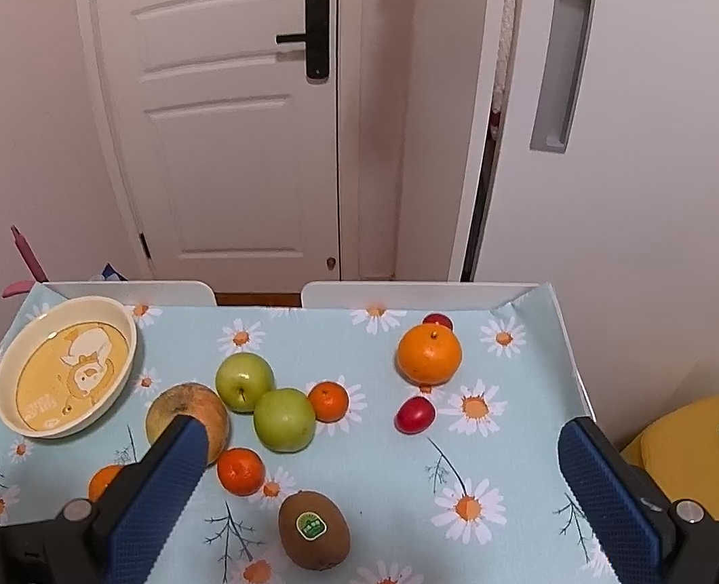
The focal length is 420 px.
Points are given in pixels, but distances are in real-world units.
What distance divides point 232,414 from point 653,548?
0.366 metres

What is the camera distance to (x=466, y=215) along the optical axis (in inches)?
18.70

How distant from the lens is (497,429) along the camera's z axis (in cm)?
35.2

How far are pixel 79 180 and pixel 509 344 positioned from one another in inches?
51.30

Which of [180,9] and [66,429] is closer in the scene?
[66,429]

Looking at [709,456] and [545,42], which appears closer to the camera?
[545,42]

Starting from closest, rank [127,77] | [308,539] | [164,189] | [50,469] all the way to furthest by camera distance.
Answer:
[308,539] < [50,469] < [127,77] < [164,189]

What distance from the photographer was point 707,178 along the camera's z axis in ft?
1.360

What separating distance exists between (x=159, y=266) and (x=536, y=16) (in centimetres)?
155.5

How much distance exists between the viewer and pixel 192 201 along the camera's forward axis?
52.69 inches

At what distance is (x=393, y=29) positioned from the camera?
38.45 inches

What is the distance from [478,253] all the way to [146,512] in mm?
495

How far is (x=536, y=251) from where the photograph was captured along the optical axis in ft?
1.670

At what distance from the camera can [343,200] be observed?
1341 mm

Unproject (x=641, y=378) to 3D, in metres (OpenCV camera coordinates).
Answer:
(0.583, 0.177, 0.709)

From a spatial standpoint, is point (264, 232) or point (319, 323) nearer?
point (319, 323)

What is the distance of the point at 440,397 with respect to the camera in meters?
0.382

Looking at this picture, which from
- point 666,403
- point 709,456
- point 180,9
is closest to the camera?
point 709,456

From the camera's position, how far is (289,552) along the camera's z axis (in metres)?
0.247

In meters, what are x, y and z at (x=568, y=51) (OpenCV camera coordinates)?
(0.211, -0.251, 0.340)

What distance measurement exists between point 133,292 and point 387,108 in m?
0.932

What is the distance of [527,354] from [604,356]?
0.363 m

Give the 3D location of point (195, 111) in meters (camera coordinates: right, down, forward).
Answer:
(-0.511, -0.556, 1.130)
